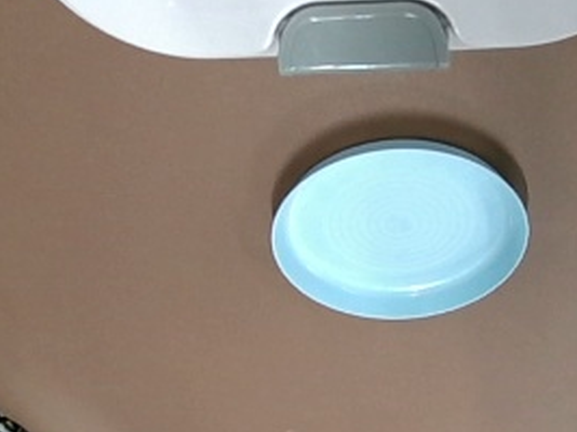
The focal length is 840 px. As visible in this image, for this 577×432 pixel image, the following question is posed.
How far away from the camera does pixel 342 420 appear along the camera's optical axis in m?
0.84

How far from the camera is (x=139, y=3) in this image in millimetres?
313

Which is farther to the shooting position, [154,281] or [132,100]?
[154,281]

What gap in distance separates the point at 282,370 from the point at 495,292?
218mm

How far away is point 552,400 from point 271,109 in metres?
0.45

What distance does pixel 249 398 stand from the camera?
2.669ft

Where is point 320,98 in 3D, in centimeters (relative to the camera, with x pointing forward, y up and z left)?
(53.5, 7.4, -2.1)

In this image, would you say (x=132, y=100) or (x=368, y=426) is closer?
(x=132, y=100)

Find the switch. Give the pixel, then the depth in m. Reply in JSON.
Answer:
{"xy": [366, 39], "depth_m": 0.313}

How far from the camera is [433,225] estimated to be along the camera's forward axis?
61.2 centimetres

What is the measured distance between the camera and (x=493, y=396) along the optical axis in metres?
0.80

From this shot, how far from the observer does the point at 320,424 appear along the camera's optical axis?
847 millimetres

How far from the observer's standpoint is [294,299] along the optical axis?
0.69 m

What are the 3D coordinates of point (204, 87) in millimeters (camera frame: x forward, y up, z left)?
(535, 80, 51)

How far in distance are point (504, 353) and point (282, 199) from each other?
277 mm

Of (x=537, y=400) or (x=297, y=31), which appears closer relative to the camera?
(x=297, y=31)

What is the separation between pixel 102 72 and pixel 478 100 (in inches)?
9.22

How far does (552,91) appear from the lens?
20.48 inches
